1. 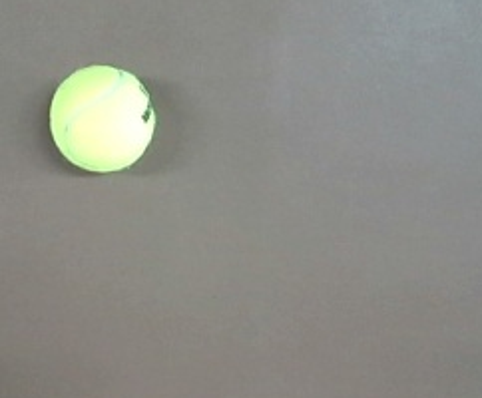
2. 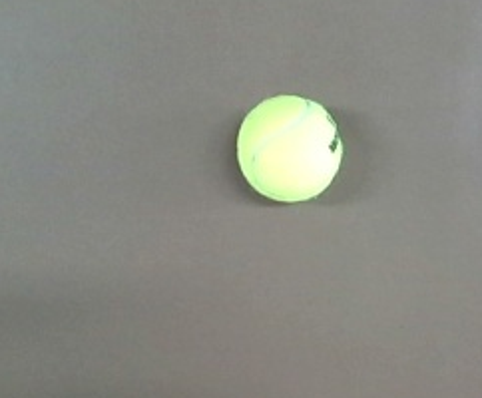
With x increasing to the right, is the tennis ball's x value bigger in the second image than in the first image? yes
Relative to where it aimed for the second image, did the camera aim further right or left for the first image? right
